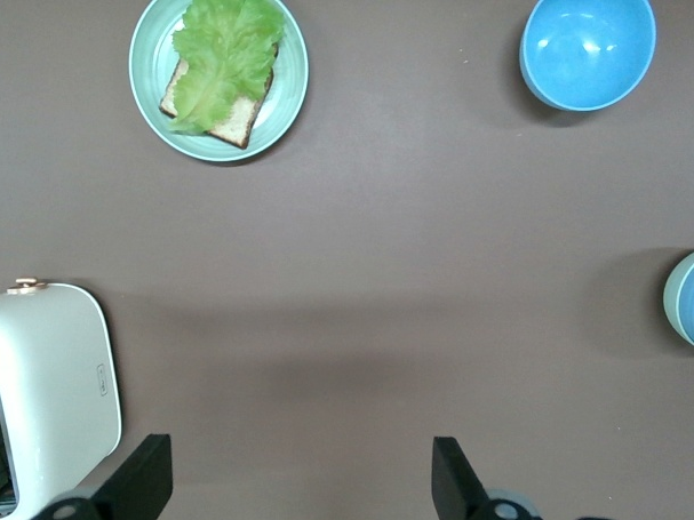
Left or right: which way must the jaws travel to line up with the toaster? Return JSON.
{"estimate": "left"}
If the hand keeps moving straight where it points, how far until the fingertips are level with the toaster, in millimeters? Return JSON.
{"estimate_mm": 248}
